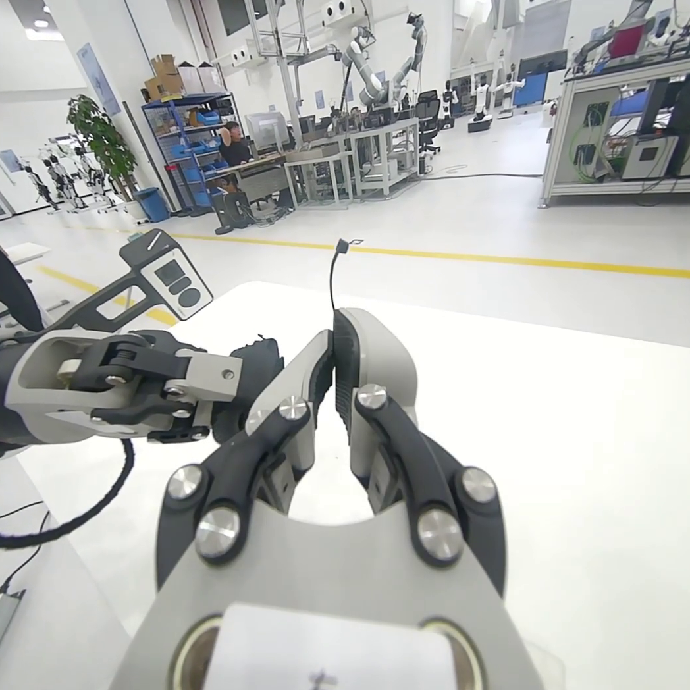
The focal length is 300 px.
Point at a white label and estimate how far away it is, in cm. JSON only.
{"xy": [265, 650], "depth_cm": 4.3}
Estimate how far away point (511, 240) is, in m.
2.28
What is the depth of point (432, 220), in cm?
293.1
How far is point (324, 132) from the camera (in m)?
4.17
